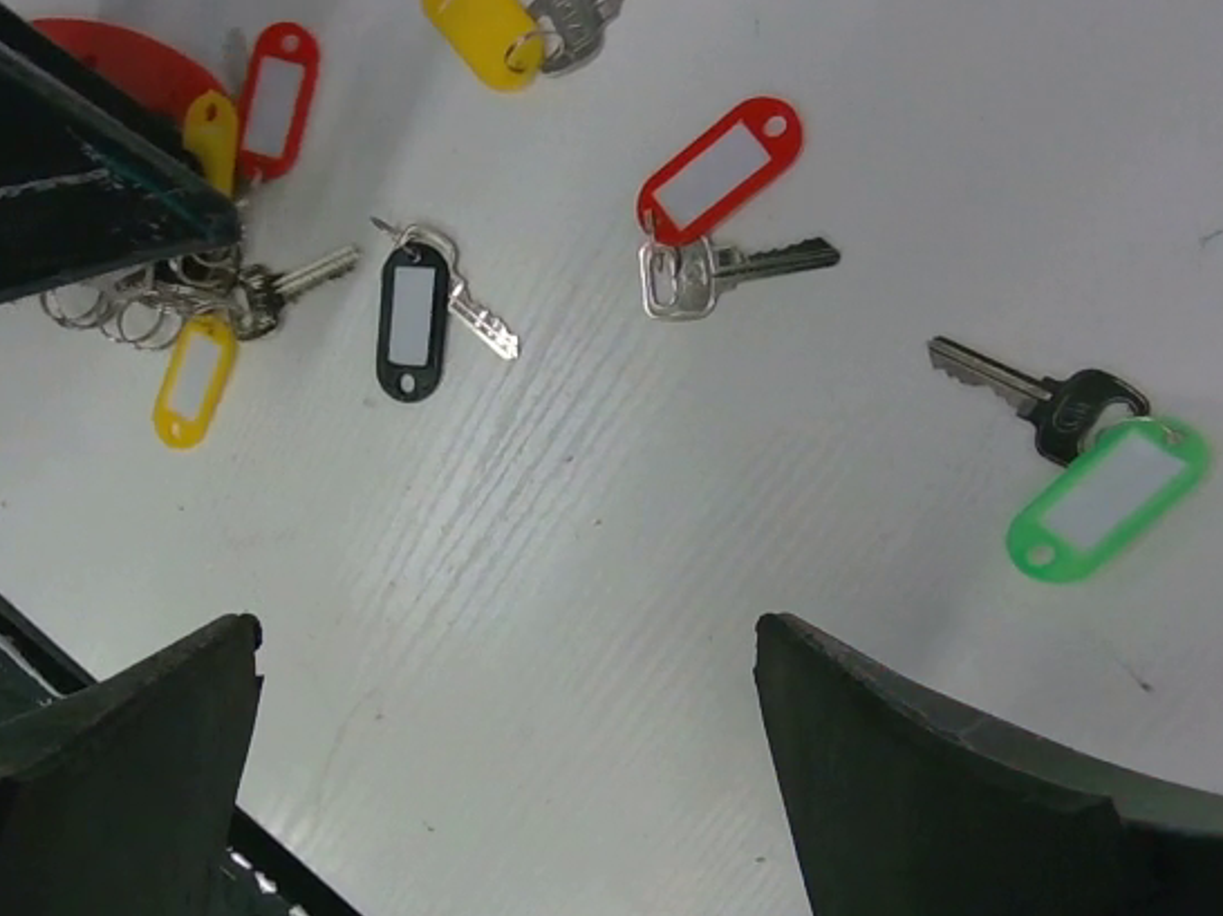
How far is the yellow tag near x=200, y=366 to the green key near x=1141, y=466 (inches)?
Around 11.0 inches.
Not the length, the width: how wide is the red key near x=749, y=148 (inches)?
Around 0.9 inches.
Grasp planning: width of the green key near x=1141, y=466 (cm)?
Around 2.2 centimeters.
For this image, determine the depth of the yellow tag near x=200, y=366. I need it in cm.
Around 30.3 centimeters.
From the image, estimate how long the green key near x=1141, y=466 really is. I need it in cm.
Around 4.9 centimeters.
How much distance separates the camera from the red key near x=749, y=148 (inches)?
Around 9.2 inches.
